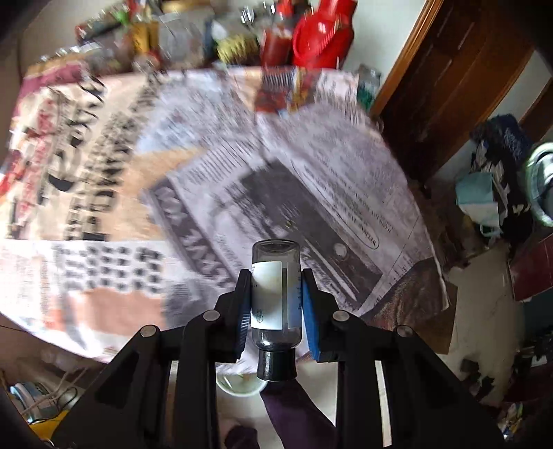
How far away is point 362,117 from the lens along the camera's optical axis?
0.313 metres

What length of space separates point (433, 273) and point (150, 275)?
29.5 cm

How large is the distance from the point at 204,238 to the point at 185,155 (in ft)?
0.329

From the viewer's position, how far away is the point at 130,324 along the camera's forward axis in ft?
0.419

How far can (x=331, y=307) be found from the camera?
0.085 meters

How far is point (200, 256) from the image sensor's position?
166 mm

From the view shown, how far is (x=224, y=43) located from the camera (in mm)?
284

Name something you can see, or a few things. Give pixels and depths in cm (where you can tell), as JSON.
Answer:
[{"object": "white bowl", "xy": [238, 384], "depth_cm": 57.6}, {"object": "small clear bottle", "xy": [274, 294]}, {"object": "newspaper-print tablecloth", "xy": [194, 193], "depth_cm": 19.0}]

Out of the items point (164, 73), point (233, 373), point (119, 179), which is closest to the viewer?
point (233, 373)

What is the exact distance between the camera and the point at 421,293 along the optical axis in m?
0.183

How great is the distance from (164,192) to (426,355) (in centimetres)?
22.5

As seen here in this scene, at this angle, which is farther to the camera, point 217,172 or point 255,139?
point 255,139

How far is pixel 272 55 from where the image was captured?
0.320m

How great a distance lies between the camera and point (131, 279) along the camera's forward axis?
0.473ft

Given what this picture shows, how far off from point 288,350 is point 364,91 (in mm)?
812

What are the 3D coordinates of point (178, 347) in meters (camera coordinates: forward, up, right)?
(0.064, -0.047, -0.037)

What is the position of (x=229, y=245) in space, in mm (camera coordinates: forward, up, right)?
(175, -19, -40)

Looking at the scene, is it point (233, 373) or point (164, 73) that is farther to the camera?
point (164, 73)
